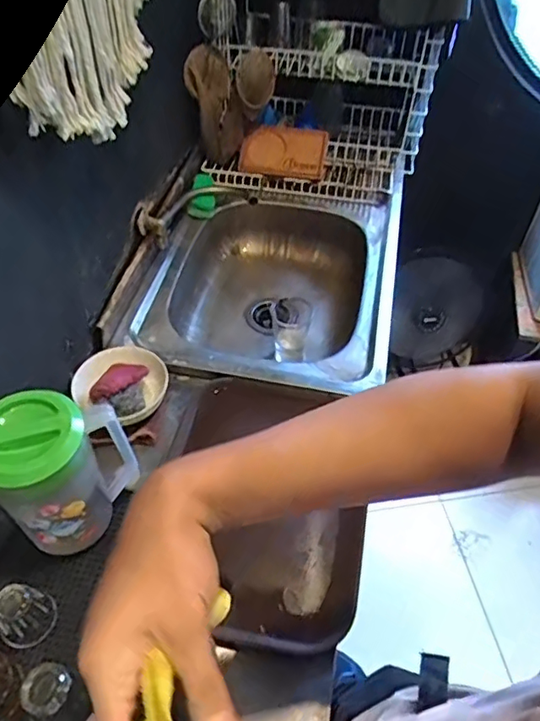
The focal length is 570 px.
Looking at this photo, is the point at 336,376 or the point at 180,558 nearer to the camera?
the point at 180,558

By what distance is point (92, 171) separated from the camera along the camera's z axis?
2.807 feet

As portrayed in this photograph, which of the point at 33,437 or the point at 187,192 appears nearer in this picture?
the point at 33,437

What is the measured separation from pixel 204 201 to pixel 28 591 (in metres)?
0.837

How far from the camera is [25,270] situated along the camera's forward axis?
2.450 feet

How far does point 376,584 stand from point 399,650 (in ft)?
0.563

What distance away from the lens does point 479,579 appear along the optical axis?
1.461m

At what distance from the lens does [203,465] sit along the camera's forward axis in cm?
33.8

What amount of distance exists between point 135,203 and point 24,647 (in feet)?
2.390

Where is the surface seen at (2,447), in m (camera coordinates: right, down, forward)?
(-0.290, 0.094, 0.617)

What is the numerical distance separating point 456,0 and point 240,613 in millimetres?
1178

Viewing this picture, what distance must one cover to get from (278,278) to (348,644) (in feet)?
3.231

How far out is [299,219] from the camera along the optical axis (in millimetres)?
1371

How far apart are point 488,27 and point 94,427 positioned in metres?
1.286

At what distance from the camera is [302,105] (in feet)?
4.774

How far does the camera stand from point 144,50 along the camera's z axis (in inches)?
31.31

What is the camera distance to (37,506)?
26.29 inches

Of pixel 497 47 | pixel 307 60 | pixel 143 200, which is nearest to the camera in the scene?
pixel 143 200

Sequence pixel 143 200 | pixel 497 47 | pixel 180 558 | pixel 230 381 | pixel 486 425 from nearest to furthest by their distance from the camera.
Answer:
1. pixel 180 558
2. pixel 486 425
3. pixel 230 381
4. pixel 143 200
5. pixel 497 47

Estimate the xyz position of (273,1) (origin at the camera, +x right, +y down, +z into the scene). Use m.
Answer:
(0.009, -0.814, 1.292)

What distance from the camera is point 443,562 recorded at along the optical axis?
1488 millimetres

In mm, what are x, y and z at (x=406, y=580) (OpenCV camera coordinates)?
(363, 585, 1516)

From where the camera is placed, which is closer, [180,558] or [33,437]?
[180,558]
